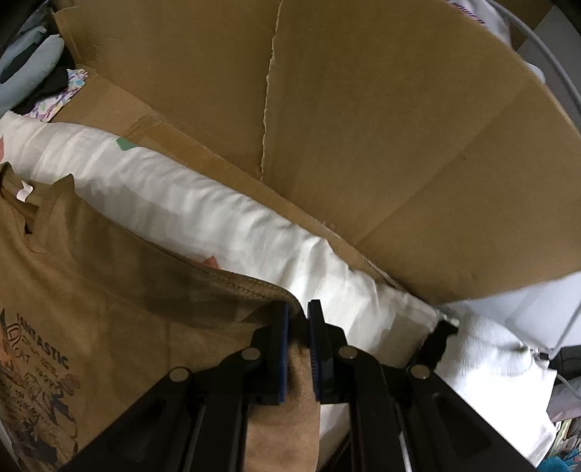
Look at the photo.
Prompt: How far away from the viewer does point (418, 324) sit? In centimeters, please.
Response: 20.0 cm or so.

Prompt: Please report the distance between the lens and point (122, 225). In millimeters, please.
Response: Around 194 mm.

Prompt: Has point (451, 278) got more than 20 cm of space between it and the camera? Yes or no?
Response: no

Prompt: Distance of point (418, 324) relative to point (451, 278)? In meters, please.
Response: ~0.074 m

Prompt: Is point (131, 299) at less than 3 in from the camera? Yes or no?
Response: no

